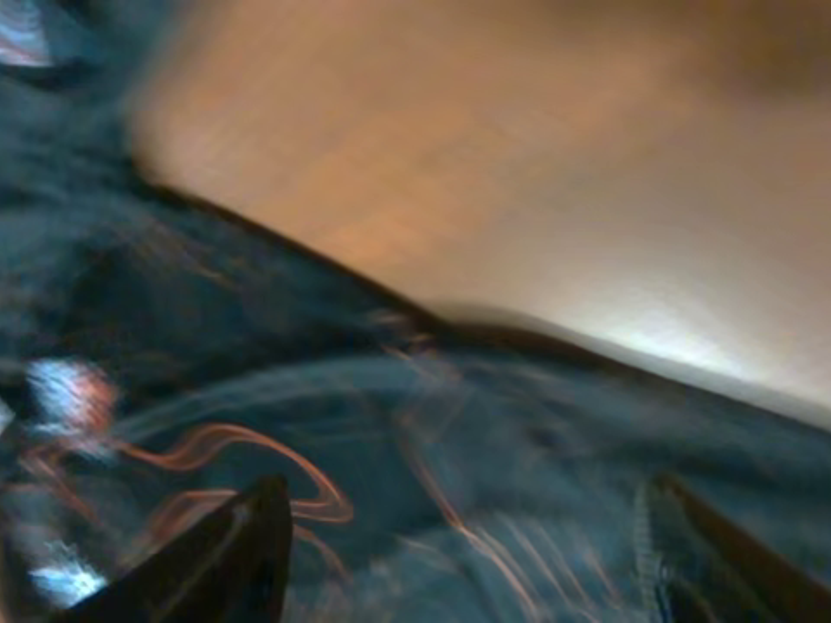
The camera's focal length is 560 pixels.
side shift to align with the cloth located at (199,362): left by 135 millimeters
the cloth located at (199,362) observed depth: 290 millimeters
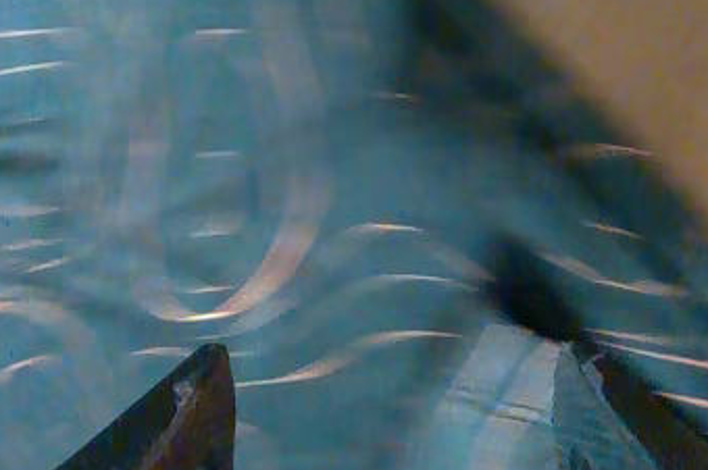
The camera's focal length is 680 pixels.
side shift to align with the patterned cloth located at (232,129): left by 43 millimeters
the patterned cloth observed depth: 181 millimeters
